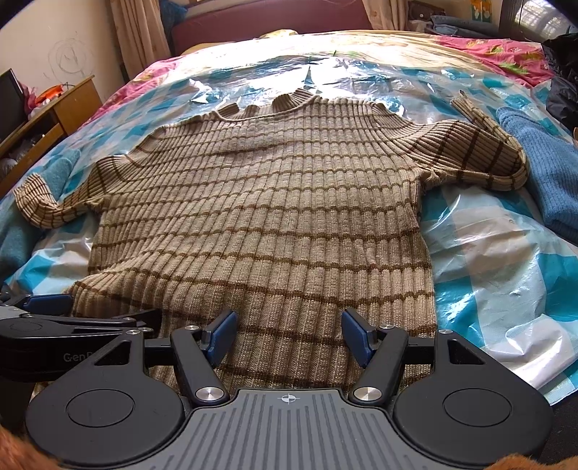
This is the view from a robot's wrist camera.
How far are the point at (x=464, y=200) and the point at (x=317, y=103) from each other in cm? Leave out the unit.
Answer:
24
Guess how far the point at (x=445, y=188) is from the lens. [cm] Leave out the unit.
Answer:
21
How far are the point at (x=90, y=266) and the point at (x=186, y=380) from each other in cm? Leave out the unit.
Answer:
27
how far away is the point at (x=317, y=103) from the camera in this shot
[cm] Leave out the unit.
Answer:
33
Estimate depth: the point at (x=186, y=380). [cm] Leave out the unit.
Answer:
6
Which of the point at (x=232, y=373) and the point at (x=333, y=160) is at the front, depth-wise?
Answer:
point at (x=232, y=373)
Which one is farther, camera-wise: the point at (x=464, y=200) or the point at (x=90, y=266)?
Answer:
point at (x=90, y=266)
